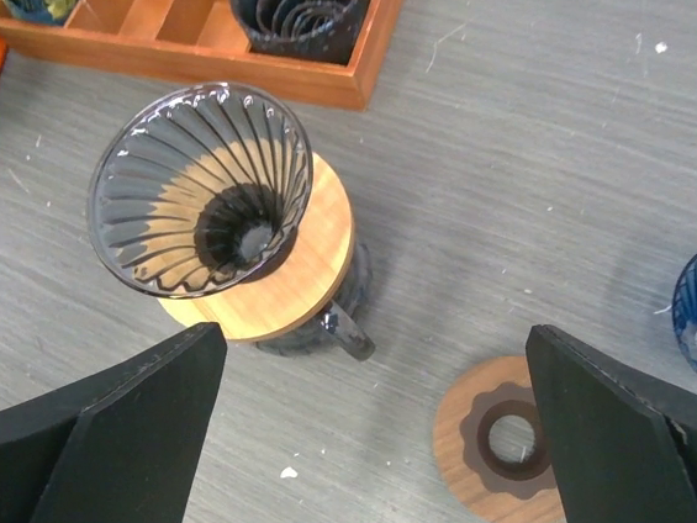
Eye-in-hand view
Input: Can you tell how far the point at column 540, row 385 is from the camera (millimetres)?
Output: 137
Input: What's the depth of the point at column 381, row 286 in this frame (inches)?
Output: 15.2
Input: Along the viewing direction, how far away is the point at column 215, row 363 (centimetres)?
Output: 14.8
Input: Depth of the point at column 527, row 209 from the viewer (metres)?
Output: 0.382
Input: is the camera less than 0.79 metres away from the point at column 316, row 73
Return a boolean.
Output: True
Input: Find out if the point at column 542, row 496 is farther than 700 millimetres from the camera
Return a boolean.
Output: False
